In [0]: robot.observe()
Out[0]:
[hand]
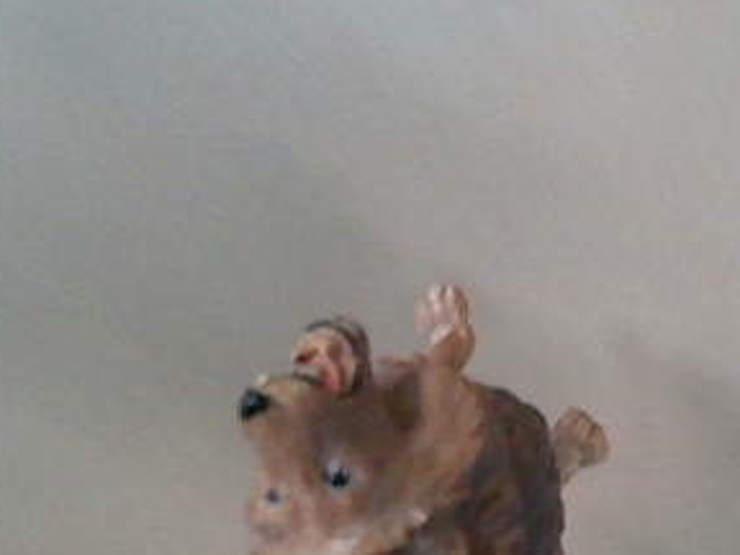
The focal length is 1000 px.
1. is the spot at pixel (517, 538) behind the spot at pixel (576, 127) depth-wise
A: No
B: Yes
A: No
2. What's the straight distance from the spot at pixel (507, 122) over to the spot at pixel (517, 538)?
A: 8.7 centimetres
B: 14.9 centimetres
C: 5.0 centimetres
B: 14.9 centimetres
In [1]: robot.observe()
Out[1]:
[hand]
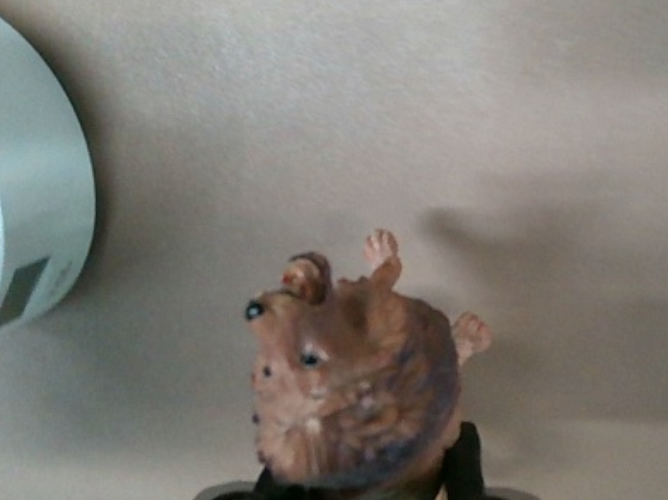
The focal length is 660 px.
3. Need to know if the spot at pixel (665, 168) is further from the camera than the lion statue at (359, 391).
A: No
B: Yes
B: Yes
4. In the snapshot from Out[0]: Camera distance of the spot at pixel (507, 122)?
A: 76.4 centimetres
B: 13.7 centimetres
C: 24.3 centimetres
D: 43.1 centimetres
C: 24.3 centimetres
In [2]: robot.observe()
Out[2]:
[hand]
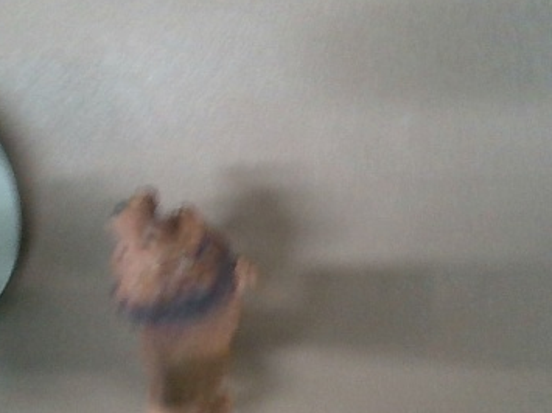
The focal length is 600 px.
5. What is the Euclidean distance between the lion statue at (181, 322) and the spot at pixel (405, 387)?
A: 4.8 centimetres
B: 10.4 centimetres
B: 10.4 centimetres
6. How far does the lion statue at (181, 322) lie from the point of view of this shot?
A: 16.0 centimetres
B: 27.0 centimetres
A: 16.0 centimetres
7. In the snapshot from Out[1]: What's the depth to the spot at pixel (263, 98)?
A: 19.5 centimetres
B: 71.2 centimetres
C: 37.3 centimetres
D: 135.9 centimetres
A: 19.5 centimetres
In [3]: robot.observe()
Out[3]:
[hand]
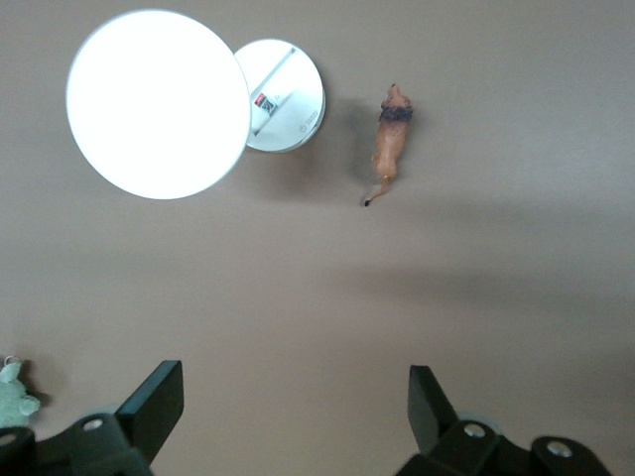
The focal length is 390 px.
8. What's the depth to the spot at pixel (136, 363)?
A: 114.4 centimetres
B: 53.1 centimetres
B: 53.1 centimetres
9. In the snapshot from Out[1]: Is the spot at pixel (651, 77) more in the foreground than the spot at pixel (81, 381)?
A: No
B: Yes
B: Yes
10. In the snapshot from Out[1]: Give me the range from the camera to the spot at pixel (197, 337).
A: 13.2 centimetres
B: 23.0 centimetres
B: 23.0 centimetres
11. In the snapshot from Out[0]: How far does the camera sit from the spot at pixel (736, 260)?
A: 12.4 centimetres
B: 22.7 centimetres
B: 22.7 centimetres
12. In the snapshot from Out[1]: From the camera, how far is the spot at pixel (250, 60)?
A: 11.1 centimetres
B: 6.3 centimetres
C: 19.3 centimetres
C: 19.3 centimetres
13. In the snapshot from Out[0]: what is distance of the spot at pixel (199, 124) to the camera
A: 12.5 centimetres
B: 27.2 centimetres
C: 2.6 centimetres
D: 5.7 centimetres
B: 27.2 centimetres
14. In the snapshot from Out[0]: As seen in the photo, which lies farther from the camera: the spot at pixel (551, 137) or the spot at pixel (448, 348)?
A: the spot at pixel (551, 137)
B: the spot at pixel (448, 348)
A: the spot at pixel (551, 137)
